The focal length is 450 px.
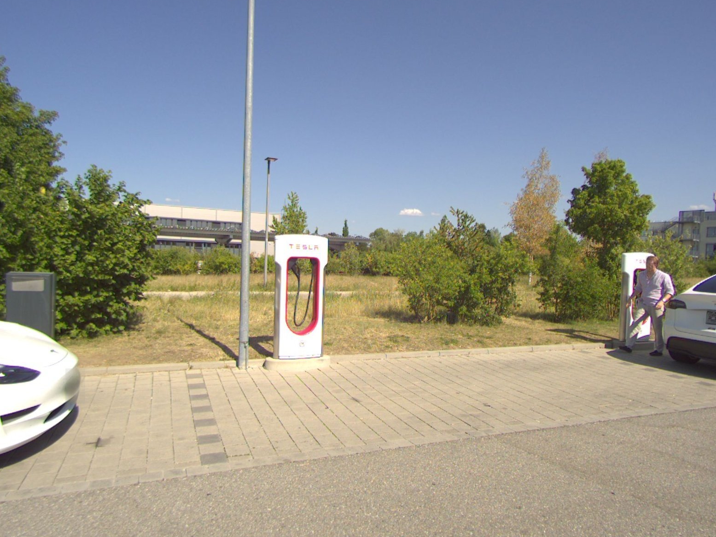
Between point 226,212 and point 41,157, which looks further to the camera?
point 226,212

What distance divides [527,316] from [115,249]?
9.76m

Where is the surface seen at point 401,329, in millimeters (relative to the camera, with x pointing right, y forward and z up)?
(827, 8891, -1134)

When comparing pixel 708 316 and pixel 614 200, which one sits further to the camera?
pixel 614 200

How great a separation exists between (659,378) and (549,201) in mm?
28866

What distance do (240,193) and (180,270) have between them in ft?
70.9

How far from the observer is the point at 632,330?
886cm

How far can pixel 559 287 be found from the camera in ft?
38.6

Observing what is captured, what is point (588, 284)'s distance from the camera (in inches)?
468

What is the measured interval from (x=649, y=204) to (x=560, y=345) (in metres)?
11.3

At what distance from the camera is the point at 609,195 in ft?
56.6

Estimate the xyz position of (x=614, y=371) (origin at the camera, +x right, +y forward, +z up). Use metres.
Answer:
(3.83, 7.03, -1.49)

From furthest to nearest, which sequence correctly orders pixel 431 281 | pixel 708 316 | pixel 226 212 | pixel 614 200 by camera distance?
pixel 226 212 > pixel 614 200 > pixel 431 281 > pixel 708 316

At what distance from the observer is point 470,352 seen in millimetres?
7785

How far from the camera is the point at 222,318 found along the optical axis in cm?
927

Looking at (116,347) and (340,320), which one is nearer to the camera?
(116,347)

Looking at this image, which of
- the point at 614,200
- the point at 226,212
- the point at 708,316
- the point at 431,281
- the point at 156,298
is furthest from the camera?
the point at 226,212

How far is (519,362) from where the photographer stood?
7.22m

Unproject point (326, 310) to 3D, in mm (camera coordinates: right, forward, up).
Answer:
(-774, 10730, -963)

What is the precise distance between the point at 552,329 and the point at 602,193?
10205 millimetres

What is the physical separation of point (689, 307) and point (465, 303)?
4086mm

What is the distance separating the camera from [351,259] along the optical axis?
31.6 m

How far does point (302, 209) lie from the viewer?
31.1 meters
